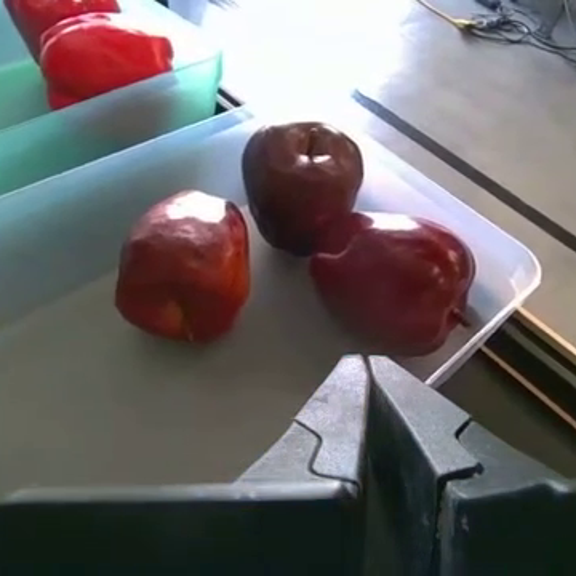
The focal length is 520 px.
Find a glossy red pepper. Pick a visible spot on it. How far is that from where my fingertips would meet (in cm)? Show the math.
Where the fingertips would meet: at (375, 377), depth ≈ 10.9 cm
Glossy red pepper: at (103, 55), depth ≈ 31.4 cm
Forward = object depth - fingertip depth = 31.4 - 10.9 = 20.5 cm
Right of the fingertips ≈ -14.5 cm
Down from the fingertips ≈ -16.1 cm
Straight-line distance = sqrt(forward^2 + right^2 + down^2) = sqrt(20.5^2 + (-14.5)^2 + (-16.1)^2) = 29.8 cm
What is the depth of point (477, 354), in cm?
29.5
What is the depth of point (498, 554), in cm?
4.7
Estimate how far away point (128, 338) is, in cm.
26.7
